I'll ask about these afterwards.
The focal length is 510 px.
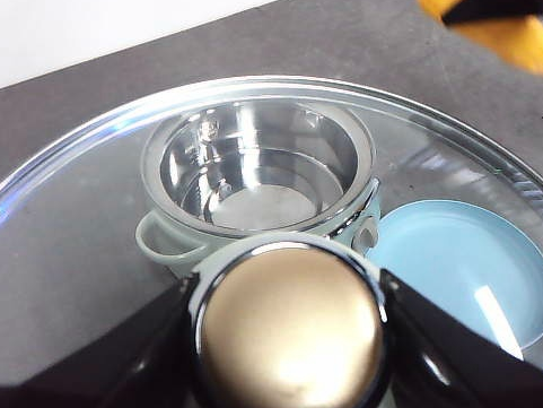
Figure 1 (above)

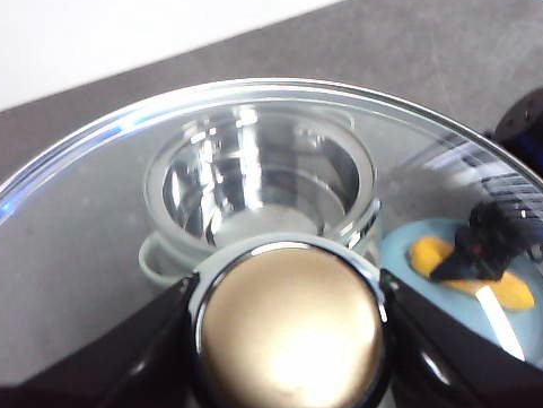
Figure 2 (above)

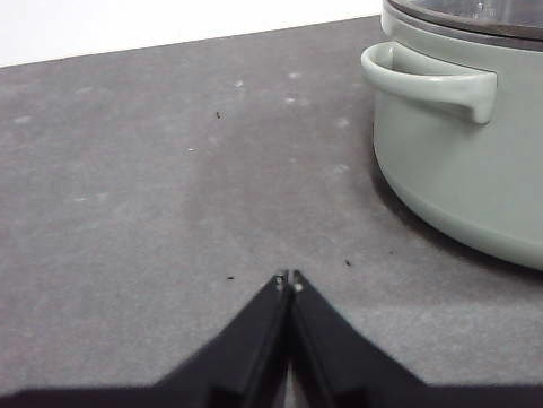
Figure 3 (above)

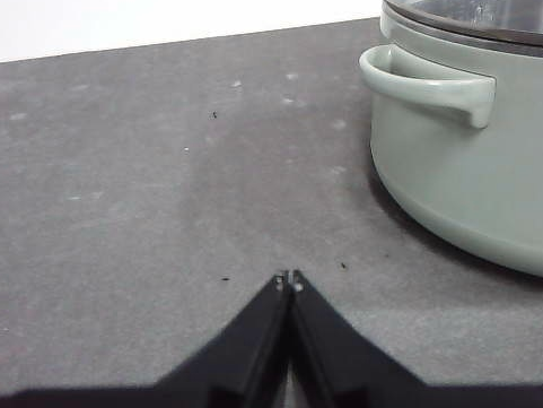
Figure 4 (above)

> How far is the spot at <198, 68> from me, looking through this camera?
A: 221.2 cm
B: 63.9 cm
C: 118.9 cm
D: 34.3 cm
B
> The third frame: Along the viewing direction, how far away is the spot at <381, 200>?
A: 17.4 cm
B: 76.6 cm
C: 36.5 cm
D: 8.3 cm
C
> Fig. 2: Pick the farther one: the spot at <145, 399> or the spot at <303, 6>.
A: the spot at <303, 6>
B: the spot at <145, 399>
A
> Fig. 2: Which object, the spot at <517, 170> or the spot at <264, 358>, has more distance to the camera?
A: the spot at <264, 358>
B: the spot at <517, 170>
B
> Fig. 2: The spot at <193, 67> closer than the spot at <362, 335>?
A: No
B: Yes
A
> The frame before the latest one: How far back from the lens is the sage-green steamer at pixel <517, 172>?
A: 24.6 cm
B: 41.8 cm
A
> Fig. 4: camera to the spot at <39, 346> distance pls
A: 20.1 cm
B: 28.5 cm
B
